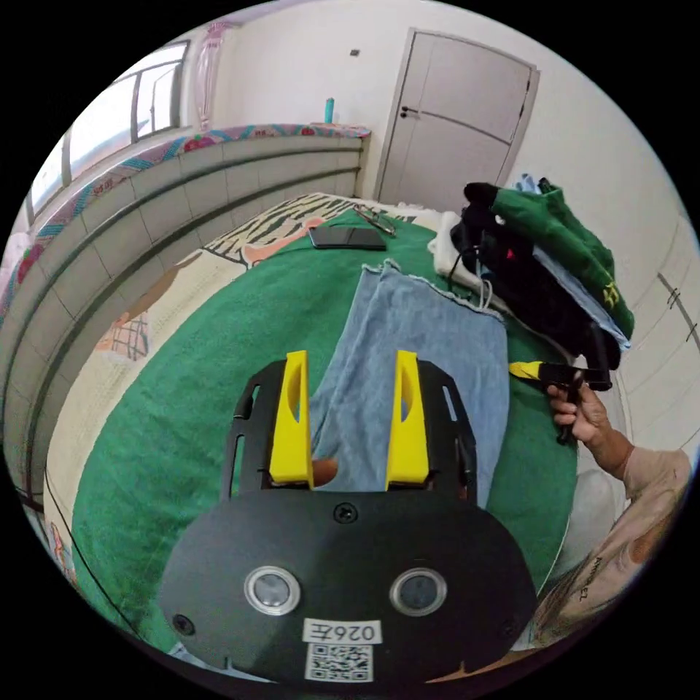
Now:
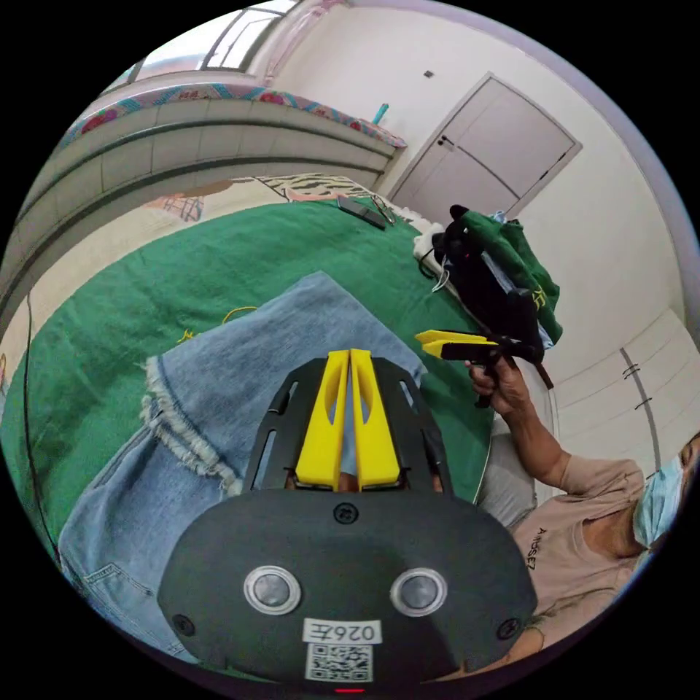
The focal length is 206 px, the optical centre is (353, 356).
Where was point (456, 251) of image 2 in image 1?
[495, 253]
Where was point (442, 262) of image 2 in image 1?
[476, 271]
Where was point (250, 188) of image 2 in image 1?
[198, 269]
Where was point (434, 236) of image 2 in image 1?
[453, 233]
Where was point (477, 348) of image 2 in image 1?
moved
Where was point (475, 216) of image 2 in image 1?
[510, 198]
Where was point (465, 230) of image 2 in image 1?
[498, 219]
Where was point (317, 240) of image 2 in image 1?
[293, 329]
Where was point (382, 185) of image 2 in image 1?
[364, 182]
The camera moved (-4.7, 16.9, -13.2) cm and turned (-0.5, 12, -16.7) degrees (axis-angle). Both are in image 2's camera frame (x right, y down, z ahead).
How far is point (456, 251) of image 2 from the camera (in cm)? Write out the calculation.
Same point in image 1: (495, 253)
Lens distortion: too large to triangulate
Depth by eye: about 49.1 cm
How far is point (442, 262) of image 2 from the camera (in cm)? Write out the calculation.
Same point in image 1: (476, 271)
Lens distortion: too large to triangulate
Depth by eye: about 55.8 cm
